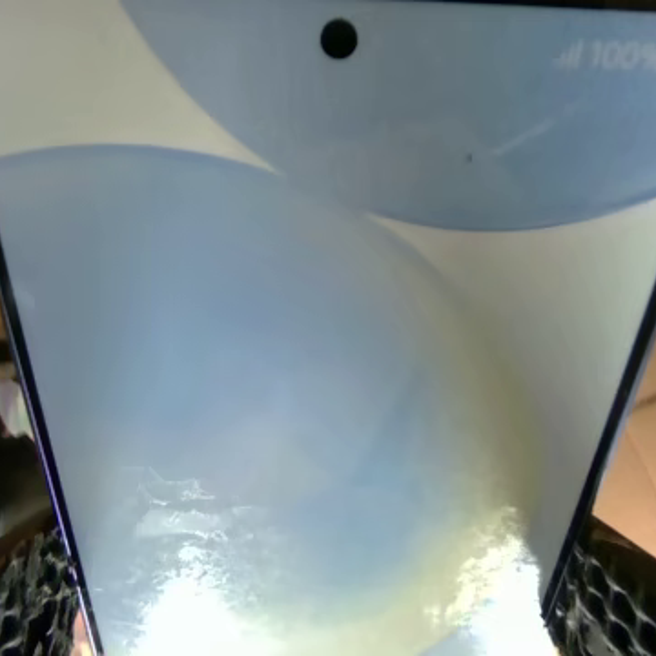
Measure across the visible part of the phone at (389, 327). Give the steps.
Actual size ≈ 7.7 cm
Endpoints: (8, 327), (655, 327)
Size in pixels = 655 - 8 = 647 px
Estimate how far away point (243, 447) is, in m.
0.078
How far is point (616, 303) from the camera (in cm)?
6.8
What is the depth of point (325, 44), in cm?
5.6
